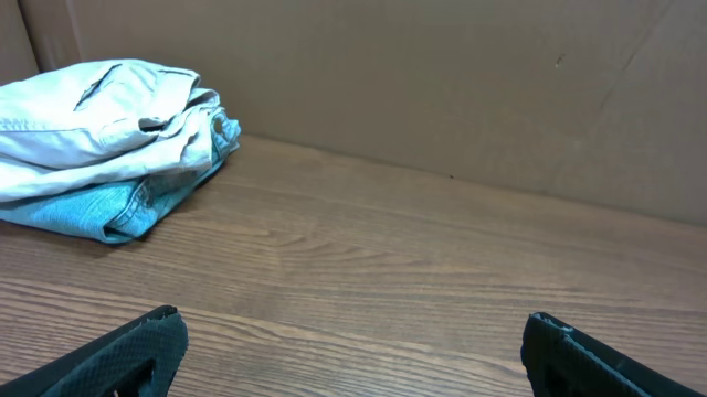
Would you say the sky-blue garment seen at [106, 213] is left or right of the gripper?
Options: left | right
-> left
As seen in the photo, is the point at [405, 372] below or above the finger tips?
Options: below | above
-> below
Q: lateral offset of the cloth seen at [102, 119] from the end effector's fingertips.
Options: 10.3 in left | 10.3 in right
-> 10.3 in left
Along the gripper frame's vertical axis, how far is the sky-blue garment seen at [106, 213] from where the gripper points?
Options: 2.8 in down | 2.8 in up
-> 2.8 in down
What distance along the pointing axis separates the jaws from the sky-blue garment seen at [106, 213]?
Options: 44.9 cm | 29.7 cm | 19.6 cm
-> 19.6 cm
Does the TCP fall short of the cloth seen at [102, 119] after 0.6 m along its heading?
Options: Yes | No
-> No
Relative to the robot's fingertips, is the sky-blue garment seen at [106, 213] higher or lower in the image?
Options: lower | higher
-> higher
